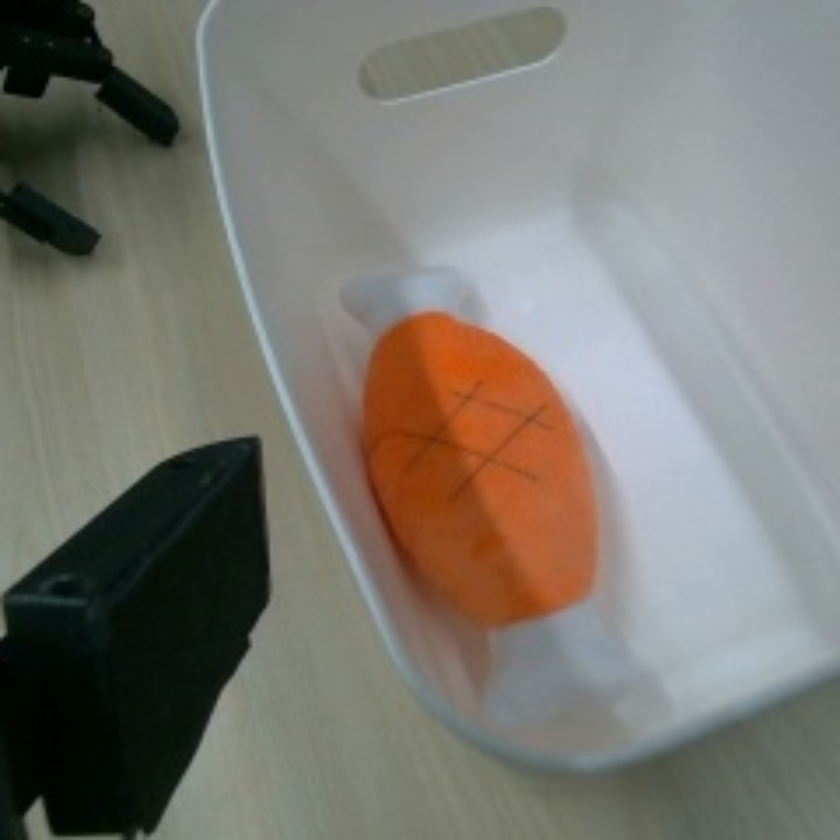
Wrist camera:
Estimate depth: the orange toy seen at (x=474, y=446).
A. 63 mm
B. 131 mm
C. 270 mm
D. 557 mm
C
Tell me how long the orange toy seen at (x=474, y=446) is, end to end.
A. 545 mm
B. 1152 mm
C. 122 mm
D. 257 mm
C
Let's figure out how wide the orange toy seen at (x=474, y=446) is.
A. 78 mm
B. 132 mm
A
